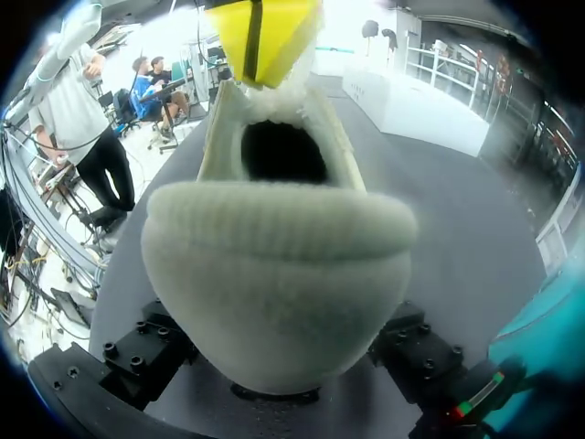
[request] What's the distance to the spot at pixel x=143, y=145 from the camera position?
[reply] 2108 mm.
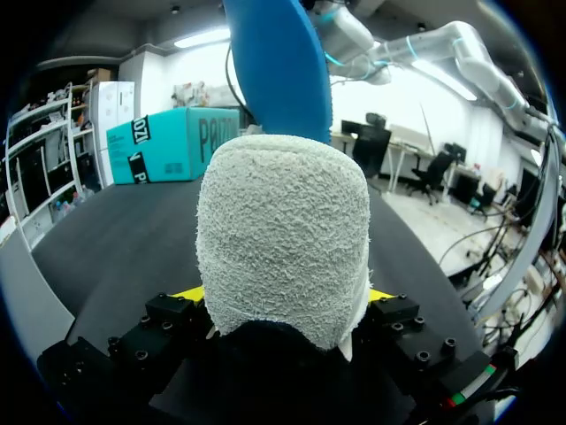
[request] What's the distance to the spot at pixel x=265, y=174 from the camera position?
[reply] 55 mm.
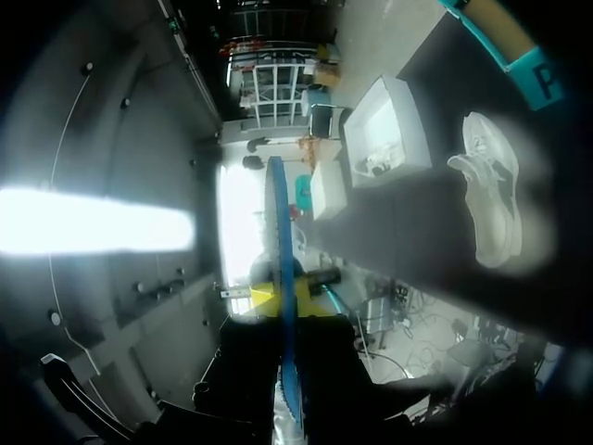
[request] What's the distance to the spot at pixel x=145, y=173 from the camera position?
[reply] 2398 mm.
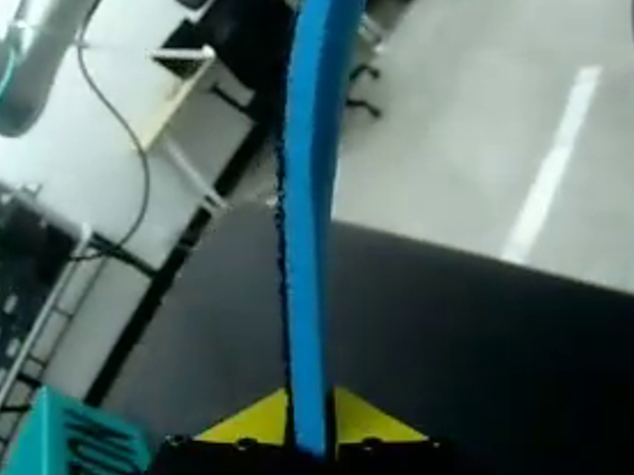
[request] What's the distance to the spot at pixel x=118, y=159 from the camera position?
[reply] 2743 mm.
